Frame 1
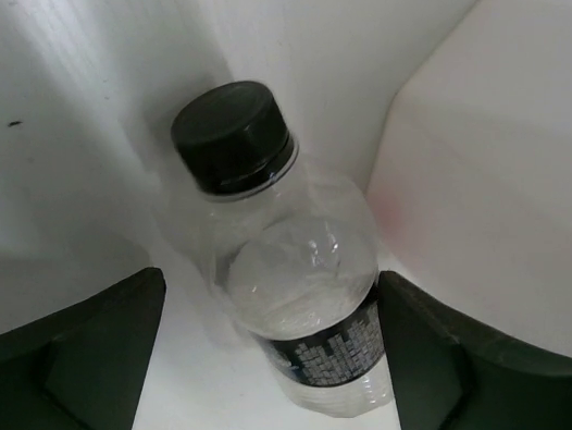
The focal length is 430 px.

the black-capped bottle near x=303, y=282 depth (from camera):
13.0 centimeters
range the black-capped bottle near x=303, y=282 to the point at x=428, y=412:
5.1 centimeters
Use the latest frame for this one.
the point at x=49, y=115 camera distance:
10.5 centimeters
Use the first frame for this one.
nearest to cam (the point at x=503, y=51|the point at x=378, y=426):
the point at x=503, y=51
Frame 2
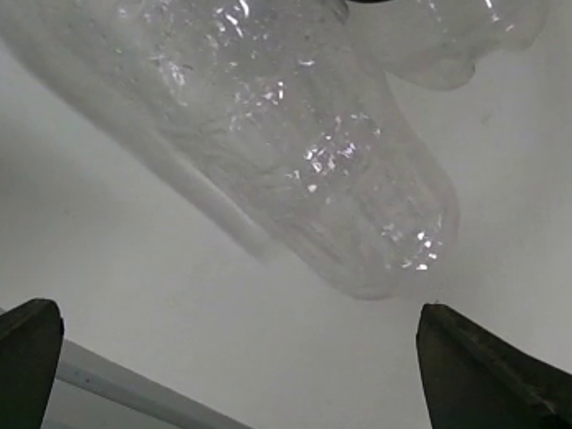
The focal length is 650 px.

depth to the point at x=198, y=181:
24.0 centimeters
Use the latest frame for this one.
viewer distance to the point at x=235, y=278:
28.1 centimeters
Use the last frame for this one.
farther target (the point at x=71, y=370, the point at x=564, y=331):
the point at x=564, y=331
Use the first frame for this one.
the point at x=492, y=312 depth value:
16.2 centimeters
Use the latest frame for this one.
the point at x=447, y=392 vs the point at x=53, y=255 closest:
the point at x=447, y=392
